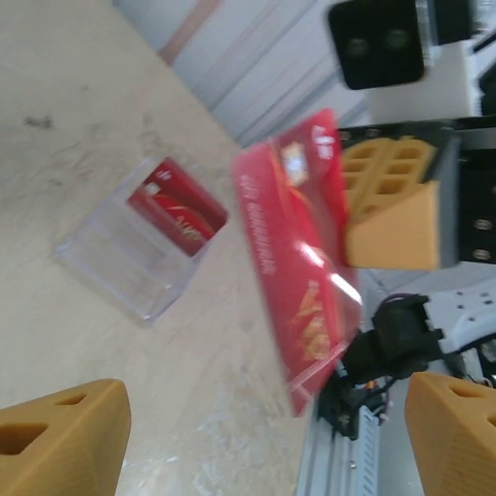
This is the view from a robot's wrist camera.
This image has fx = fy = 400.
After rotating this photo by 360 degrees, is the red credit card @ (286, 178) to the left or right of the reddish credit card @ (168, 198)?
right
If both were the same real size, which would look smaller in the photo: the reddish credit card @ (168, 198) or the red credit card @ (286, 178)?
the reddish credit card
If a second camera were placed far out along the first camera's view direction, facing back at it, which object would it see as more distant, the reddish credit card @ (168, 198) or the red credit card @ (286, 178)?
the red credit card
Which way should the wrist shift in the image, right or left, to go from hovering above the reddish credit card @ (168, 198) to hovering above the red credit card @ (286, 178)?
right
